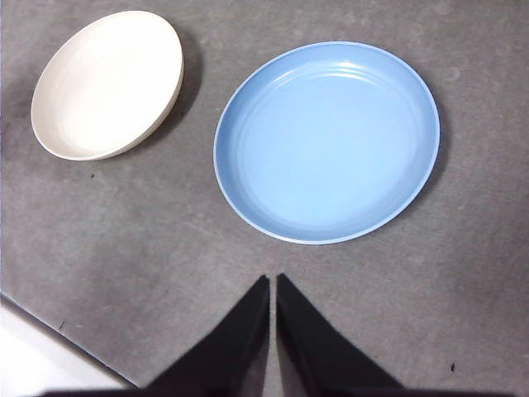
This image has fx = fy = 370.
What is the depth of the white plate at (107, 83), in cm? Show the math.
Actual size ≈ 19.6 cm
Opposite edges: (47, 150), (171, 25)
Apparent size = sqrt((171 - 47)^2 + (150 - 25)^2) = 176 px
Distance = focal length * actual size / apparent size = 370 * 19.6 / 176 = 41.2 cm
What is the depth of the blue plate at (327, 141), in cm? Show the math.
Actual size ≈ 19.9 cm
Opposite edges: (224, 194), (429, 91)
Apparent size = sqrt((429 - 224)^2 + (194 - 91)^2) = 229 px
Distance = focal length * actual size / apparent size = 370 * 19.9 / 229 = 32.2 cm
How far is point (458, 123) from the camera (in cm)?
32.9
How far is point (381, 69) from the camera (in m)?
0.349
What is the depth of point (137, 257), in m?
0.369
